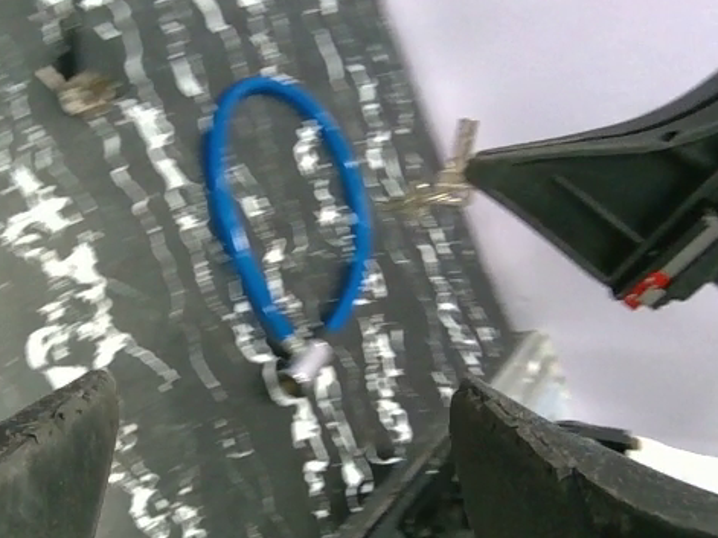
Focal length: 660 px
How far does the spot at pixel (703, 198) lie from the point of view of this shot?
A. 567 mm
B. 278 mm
B.

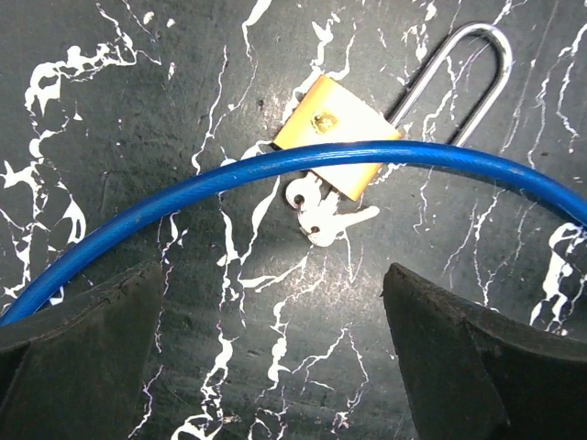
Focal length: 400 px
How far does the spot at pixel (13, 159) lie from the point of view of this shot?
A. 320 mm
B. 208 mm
B.

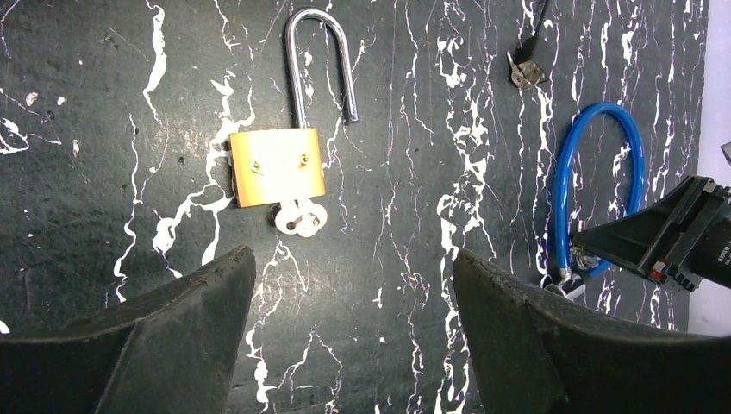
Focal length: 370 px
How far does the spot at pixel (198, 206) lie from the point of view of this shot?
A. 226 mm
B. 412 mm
A.

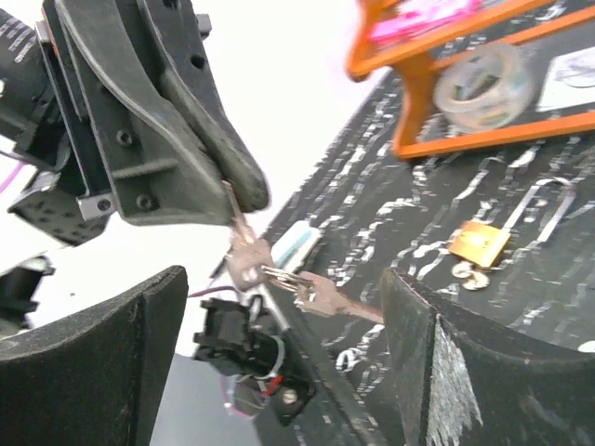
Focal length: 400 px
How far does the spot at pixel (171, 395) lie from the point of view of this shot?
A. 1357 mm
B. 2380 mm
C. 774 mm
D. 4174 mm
C.

